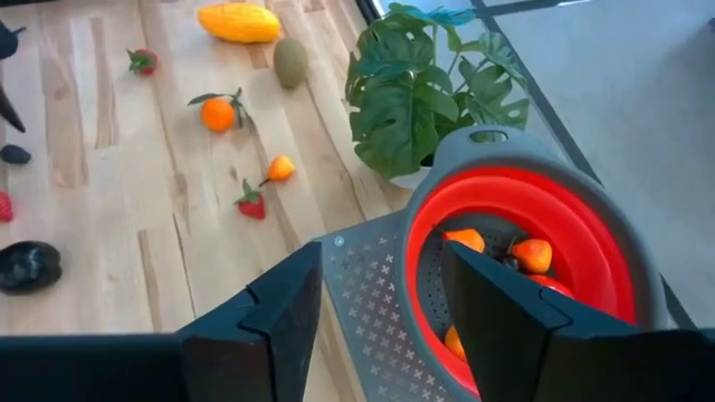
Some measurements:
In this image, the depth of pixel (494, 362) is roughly 7.7 cm.
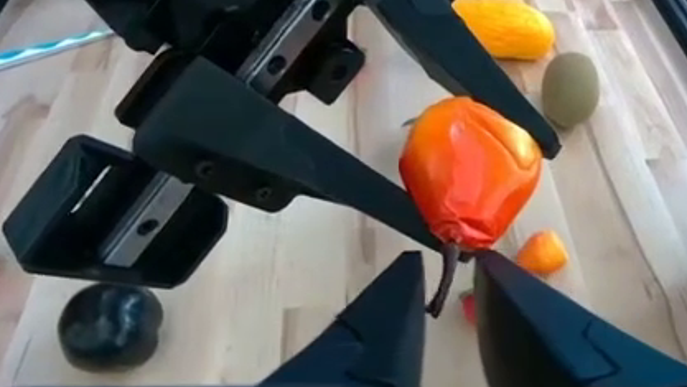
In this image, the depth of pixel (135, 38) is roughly 14.5 cm.
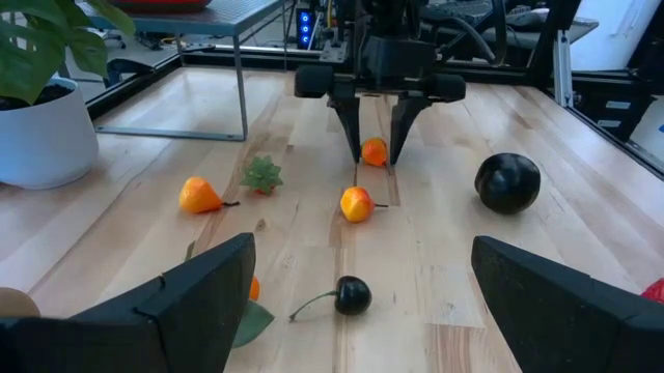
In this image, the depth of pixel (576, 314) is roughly 6.7 cm.
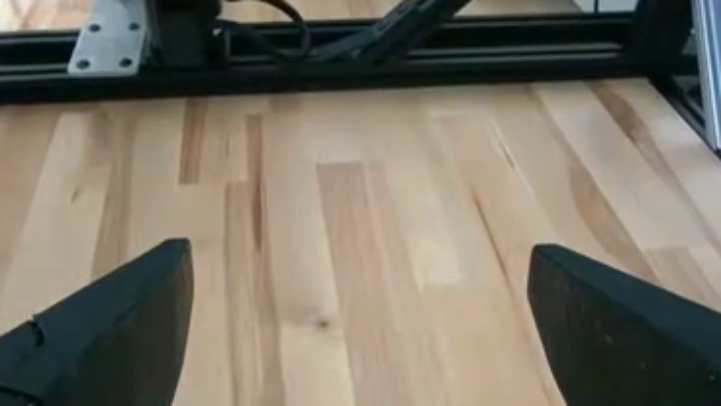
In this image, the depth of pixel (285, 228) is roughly 36.9 cm.
